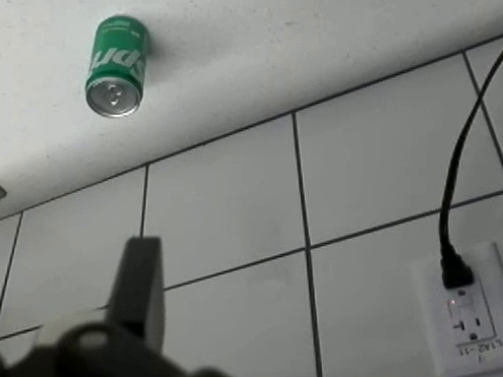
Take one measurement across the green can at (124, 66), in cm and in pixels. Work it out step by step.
Actual size: about 5.2 cm
Endpoints: (91, 63), (144, 69)
Size in pixels = sqrt((144 - 91)^2 + (69 - 63)^2) = 53 px
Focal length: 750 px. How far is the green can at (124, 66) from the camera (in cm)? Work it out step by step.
Distance from the camera = focal length * actual size / size in pixels = 750 * 5.2 / 53 = 73.6 cm
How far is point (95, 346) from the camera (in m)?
0.114
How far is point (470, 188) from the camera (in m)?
0.683
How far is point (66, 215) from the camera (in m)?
0.939
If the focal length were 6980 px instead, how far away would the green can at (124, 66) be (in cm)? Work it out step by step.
Distance from the camera = focal length * actual size / size in pixels = 6980 * 5.2 / 53 = 684.8 cm
